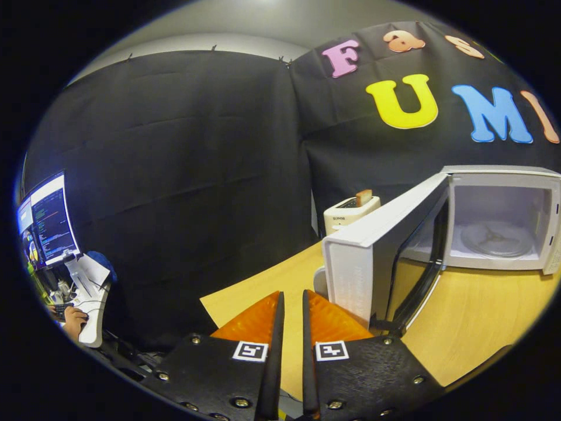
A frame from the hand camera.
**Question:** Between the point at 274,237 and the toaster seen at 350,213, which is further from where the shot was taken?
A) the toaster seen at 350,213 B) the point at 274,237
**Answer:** B

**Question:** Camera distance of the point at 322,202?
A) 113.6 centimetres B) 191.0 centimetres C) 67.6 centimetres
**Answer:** A

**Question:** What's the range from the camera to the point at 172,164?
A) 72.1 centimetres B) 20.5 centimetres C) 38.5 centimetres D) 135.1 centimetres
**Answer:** A

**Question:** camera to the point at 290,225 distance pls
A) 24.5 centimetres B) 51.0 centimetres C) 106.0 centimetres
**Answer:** C

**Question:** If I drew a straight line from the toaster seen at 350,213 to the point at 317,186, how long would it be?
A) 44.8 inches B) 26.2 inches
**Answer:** B

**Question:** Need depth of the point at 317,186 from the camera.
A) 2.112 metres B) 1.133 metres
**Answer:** B

